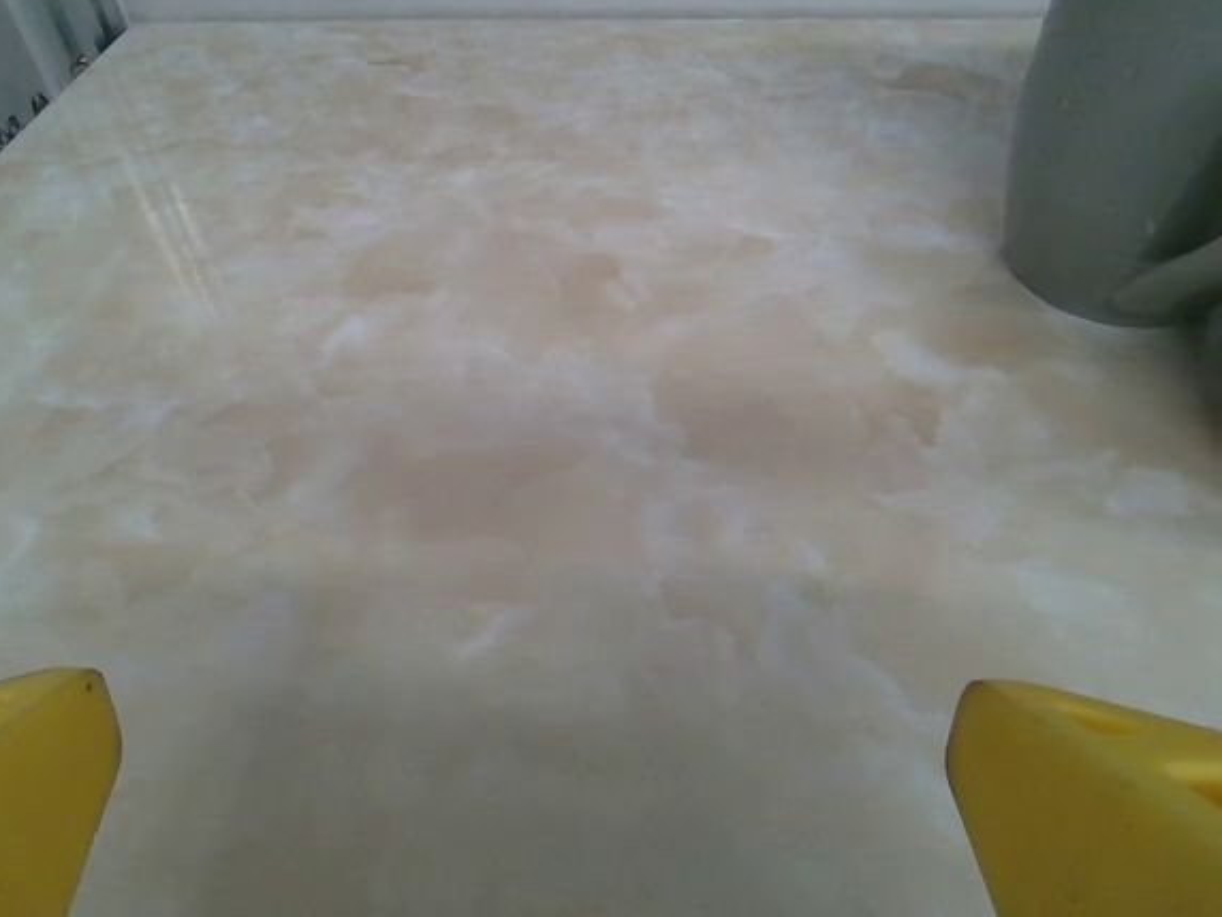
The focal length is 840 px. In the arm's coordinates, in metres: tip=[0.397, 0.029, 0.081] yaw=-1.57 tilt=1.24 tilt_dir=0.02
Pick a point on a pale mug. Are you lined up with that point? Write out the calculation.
Pale mug: pixel (1116, 105)
Going straight down, the gripper lands at: (541, 895)
Error right in the image ≈ 0.129 m
Error up in the image ≈ 0.139 m
Image right, in the arm's axes = (cos(yaw), sin(yaw)) = (cos(-1.57), sin(-1.57)) = (0.001, -1.000)
Image up, in the arm's axes = (-sin(yaw), cos(yaw)) = (1.000, 0.001)
Move = error right × image right + error up × image up = 0.129 × (0.001, -1.000) + 0.139 × (1.000, 0.001) = (0.139, -0.129) m
Target = tip + move = (0.397, 0.029) + (0.139, -0.129) = (0.536, -0.100) m
Distance to move = √(0.139² + (-0.129)²) = 0.190 m
Lined up (within 0.02 m)? 0.190 ≥ 0.02, so no
